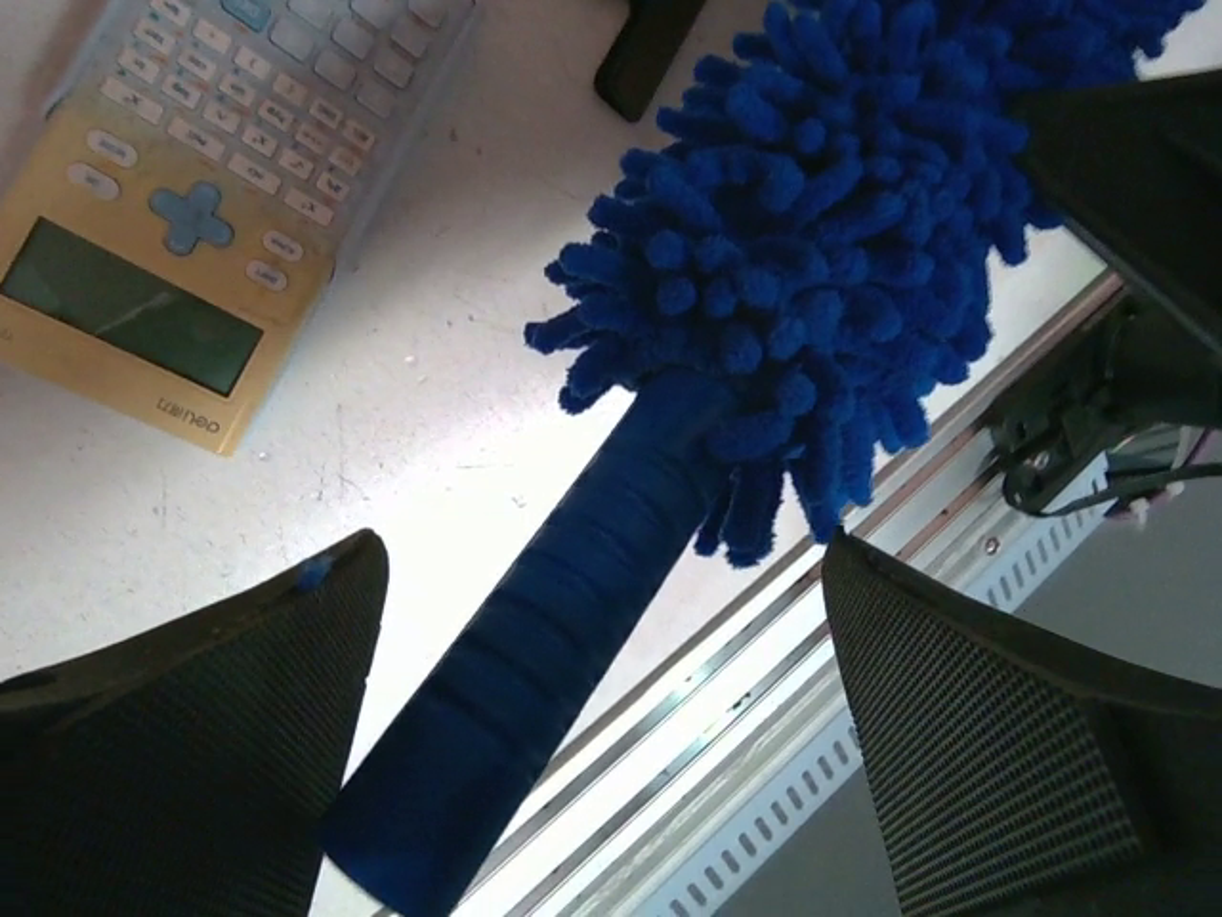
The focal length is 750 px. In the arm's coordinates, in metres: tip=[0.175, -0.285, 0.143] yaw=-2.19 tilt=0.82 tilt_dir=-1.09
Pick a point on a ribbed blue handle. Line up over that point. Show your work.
Ribbed blue handle: pixel (417, 820)
Going straight down, the gripper lands at: (602, 547)
Gap right in the image ≈ -0.045 m
Gap up in the image ≈ -0.025 m
Image right, in the arm's axes = (cos(yaw), sin(yaw)) = (cos(-2.19), sin(-2.19)) = (-0.580, -0.814)
Image up, in the arm's axes = (-sin(yaw), cos(yaw)) = (0.814, -0.580)
Move = gap right × image right + gap up × image up = -0.045 × (-0.580, -0.814) + (-0.025) × (0.814, -0.580) = (0.006, 0.051) m
New position = tip + move = (0.175, -0.285) + (0.006, 0.051) = (0.181, -0.234) m
Length of the move = √(0.006² + 0.051²) = 0.051 m
Lined up before the move (within 0.02 m)? 0.051 ≥ 0.02, so no
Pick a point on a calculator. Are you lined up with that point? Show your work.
Calculator: pixel (218, 153)
Going straight down, the gripper lands at: (602, 547)
Gap right in the image ≈ -0.063 m
Gap up in the image ≈ 0.090 m
Image right, in the arm's axes = (cos(yaw), sin(yaw)) = (cos(-2.19), sin(-2.19)) = (-0.580, -0.814)
Image up, in the arm's axes = (-sin(yaw), cos(yaw)) = (0.814, -0.580)
Move = gap right × image right + gap up × image up = -0.063 × (-0.580, -0.814) + 0.090 × (0.814, -0.580) = (0.110, -0.001) m
New position = tip + move = (0.175, -0.285) + (0.110, -0.001) = (0.285, -0.286) m
Length of the move = √(0.110² + (-0.001)²) = 0.110 m
Lined up (within 0.02 m)? 0.110 ≥ 0.02, so no
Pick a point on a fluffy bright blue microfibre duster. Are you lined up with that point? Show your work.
Fluffy bright blue microfibre duster: pixel (795, 249)
Going straight down, the gripper lands at: (602, 547)
Gap right in the image ≈ 0.044 m
Gap up in the image ≈ 0.059 m
Image right, in the arm's axes = (cos(yaw), sin(yaw)) = (cos(-2.19), sin(-2.19)) = (-0.580, -0.814)
Image up, in the arm's axes = (-sin(yaw), cos(yaw)) = (0.814, -0.580)
Move = gap right × image right + gap up × image up = 0.044 × (-0.580, -0.814) + 0.059 × (0.814, -0.580) = (0.023, -0.070) m
New position = tip + move = (0.175, -0.285) + (0.023, -0.070) = (0.198, -0.355) m
Length of the move = √(0.023² + (-0.070)²) = 0.074 m
Lined up (within 0.02 m)? 0.074 ≥ 0.02, so no
